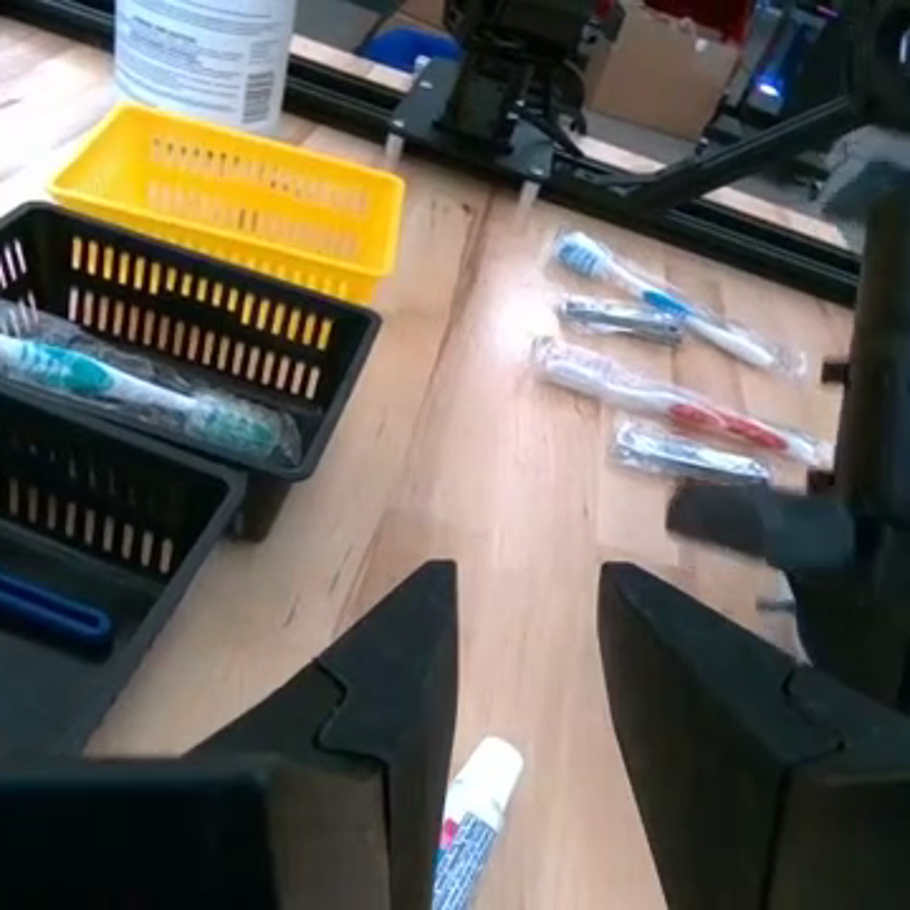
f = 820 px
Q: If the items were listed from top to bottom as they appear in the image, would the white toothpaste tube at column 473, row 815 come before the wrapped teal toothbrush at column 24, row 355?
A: no
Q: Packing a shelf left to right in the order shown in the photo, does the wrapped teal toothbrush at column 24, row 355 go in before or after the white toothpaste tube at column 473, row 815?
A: before
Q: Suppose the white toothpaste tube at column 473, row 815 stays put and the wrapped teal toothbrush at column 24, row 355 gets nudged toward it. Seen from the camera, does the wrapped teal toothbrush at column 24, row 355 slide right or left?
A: right
